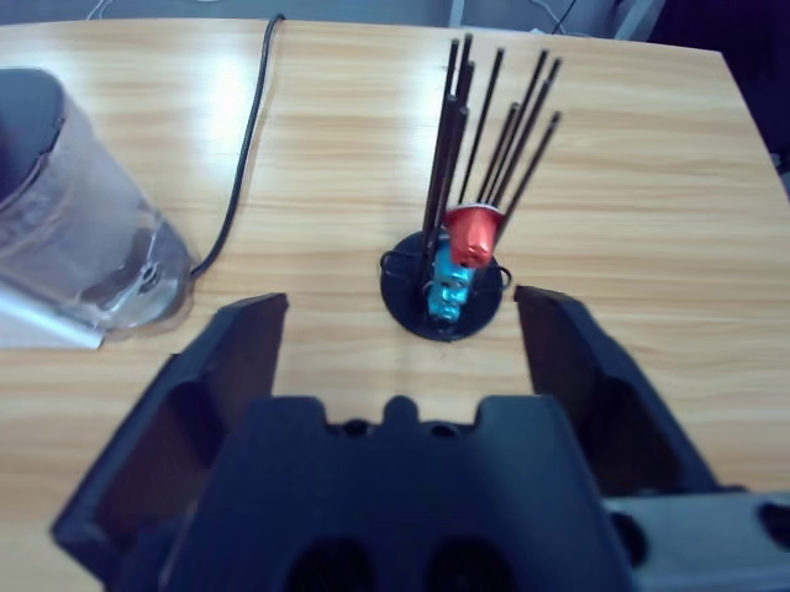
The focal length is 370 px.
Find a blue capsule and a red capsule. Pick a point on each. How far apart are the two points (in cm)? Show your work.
Blue capsule: pixel (444, 294), depth ≈ 25.8 cm
Red capsule: pixel (473, 233), depth ≈ 19.5 cm
Gap across the image ≈ 3.0 cm
Depth gap = 25.8 − 19.5 = 6.3 cm
Total distance = √(gap across the image² + depth gap²) = √(3.0² + 6.3²) = 7.0 cm
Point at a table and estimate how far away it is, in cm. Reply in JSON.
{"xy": [642, 160], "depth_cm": 39.9}
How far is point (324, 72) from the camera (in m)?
0.421
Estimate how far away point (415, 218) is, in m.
0.359
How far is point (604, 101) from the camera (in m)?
0.428
